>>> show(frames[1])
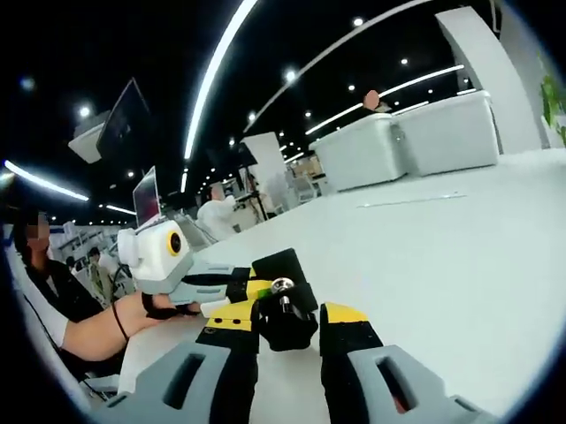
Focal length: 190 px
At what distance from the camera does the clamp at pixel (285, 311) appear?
Somewhere near 0.10 m.
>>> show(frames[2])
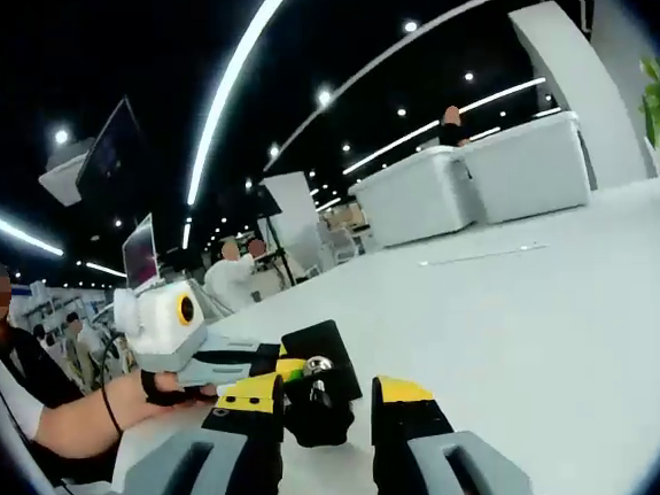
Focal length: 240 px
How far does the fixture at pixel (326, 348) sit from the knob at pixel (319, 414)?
approx 0.11 m
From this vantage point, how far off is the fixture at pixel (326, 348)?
Its depth is about 0.20 m.
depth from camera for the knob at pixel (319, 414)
0.09 m.
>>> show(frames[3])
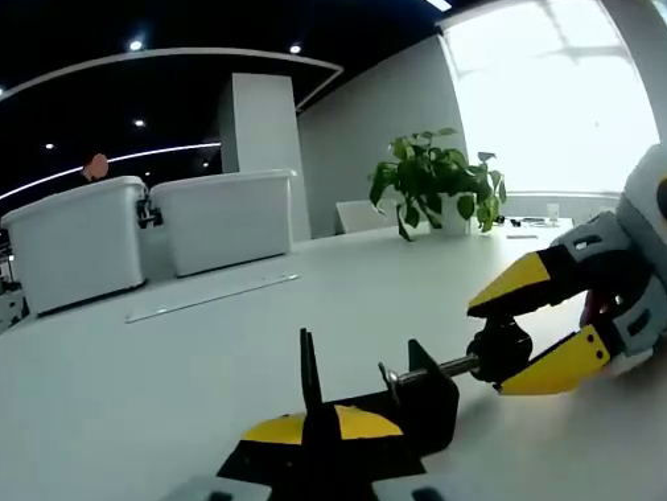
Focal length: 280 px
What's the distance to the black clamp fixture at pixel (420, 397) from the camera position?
Maybe 0.10 m.
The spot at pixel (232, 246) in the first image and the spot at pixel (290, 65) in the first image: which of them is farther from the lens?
The spot at pixel (290, 65) in the first image sits farther back.
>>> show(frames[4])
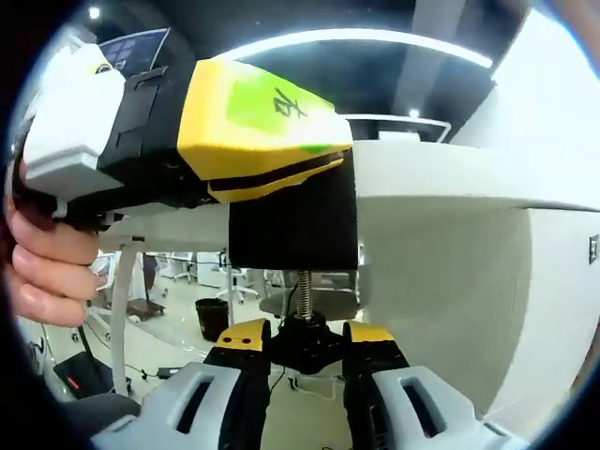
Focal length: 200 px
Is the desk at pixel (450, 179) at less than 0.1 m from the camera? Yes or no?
Yes.
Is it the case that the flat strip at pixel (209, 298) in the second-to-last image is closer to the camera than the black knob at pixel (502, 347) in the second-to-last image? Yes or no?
No.
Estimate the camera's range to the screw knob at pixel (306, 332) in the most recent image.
Roughly 0.09 m.
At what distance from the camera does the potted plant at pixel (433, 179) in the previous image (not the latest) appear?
Close to 0.71 m.
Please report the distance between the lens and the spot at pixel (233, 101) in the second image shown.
About 2.46 m from the camera.
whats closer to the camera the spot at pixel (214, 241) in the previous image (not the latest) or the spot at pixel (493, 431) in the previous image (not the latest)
Closer: the spot at pixel (493, 431) in the previous image (not the latest)
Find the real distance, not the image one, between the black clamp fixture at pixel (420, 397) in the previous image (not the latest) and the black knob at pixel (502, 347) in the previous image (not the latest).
About 0.04 m, straight-line.
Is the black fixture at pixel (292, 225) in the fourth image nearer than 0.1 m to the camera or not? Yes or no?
Yes.
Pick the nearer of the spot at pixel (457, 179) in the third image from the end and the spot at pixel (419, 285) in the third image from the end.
It looks like the spot at pixel (419, 285) in the third image from the end is nearer.
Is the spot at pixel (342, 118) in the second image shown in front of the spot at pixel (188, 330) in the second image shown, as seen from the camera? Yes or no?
No.
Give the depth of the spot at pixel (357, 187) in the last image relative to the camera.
It's roughly 0.07 m from the lens.
